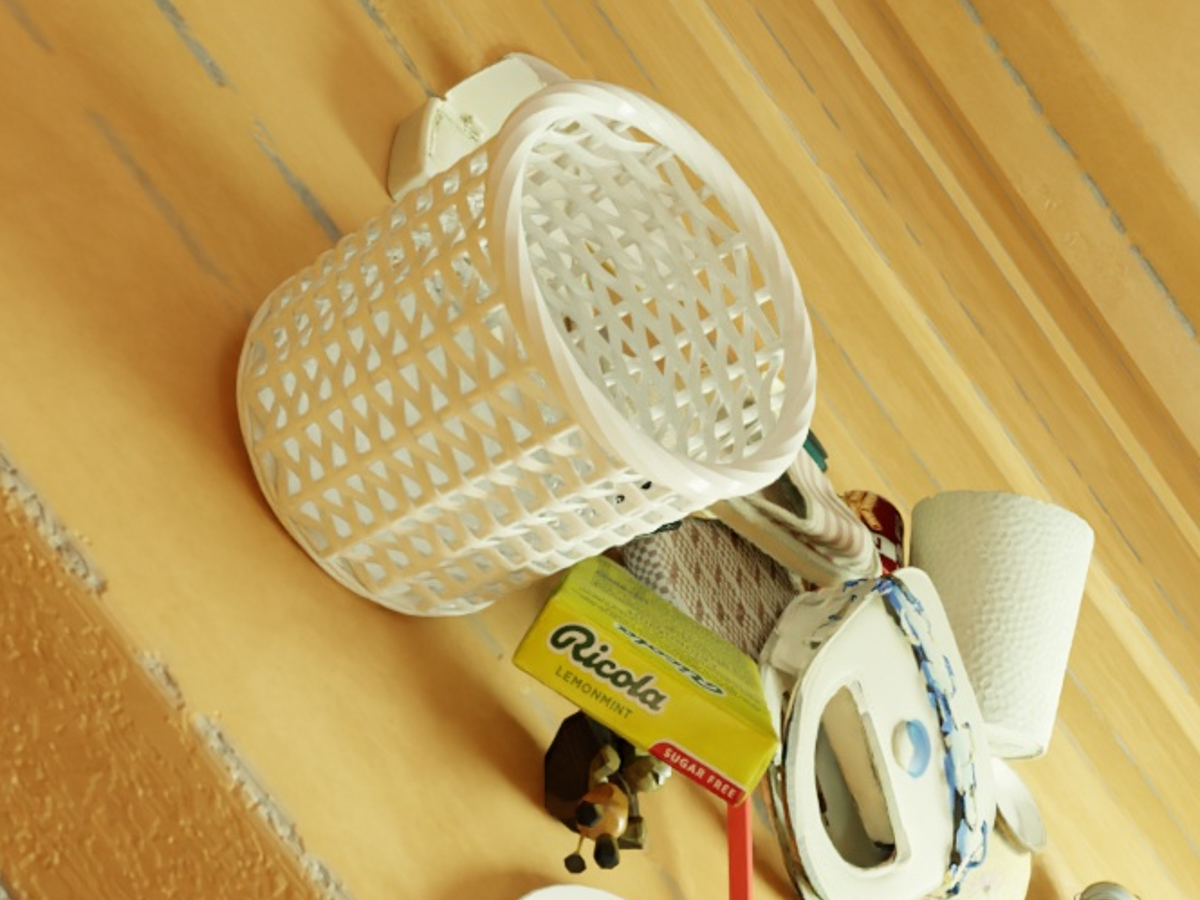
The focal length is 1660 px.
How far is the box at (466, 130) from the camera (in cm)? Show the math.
Edges: (385, 187), (561, 70)
Physical size ≈ 13.5 cm
Size in the image = √((561 - 385)² + (187 - 70)²) = 211 px
Depth = focal length × physical size / size in the image = 1660 × 13.5 / 211 = 106.2 cm
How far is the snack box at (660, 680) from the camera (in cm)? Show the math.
Edges: (545, 602), (773, 756)
Physical size ≈ 13.4 cm
Size in the image = √((773 - 545)² + (756 - 602)²) = 275 px
Depth = focal length × physical size / size in the image = 1660 × 13.4 / 275 = 80.9 cm
